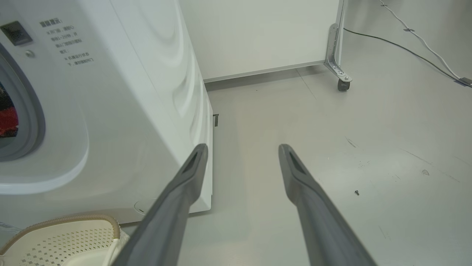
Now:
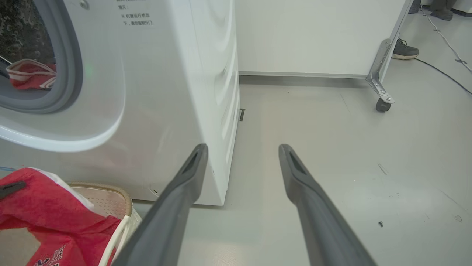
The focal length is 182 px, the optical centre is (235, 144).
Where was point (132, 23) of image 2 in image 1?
[75, 63]
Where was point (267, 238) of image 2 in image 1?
[257, 230]
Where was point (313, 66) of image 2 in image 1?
[273, 61]
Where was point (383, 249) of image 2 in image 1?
[363, 216]
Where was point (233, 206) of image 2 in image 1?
[221, 208]
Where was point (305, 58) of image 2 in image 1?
[263, 56]
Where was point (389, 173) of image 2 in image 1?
[358, 146]
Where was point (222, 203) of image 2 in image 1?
[209, 207]
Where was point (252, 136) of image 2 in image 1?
[228, 138]
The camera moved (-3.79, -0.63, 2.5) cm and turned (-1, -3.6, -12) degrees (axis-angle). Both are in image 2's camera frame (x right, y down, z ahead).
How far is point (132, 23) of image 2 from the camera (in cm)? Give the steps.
In image 1: (75, 63)
Lens distortion: too large to triangulate
Depth ≈ 17.3 cm
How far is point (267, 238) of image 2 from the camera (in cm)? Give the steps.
In image 1: (257, 230)
Lens distortion: small
Without the rotation = (257, 230) rotated by (1, 3.6, 12) degrees = (250, 231)
Parallax in x = 250 - 267 = -17 px
Pixels from centre = 250 - 235 = 15 px
Depth = (focal length × move right - pixels from centre × move ahead) / parallax = (182 × (-3.79) - 15 × 2.5) / (-17) = (-689.78 - 37.5) / (-17) = -727.28 / (-17) = 42.8 cm
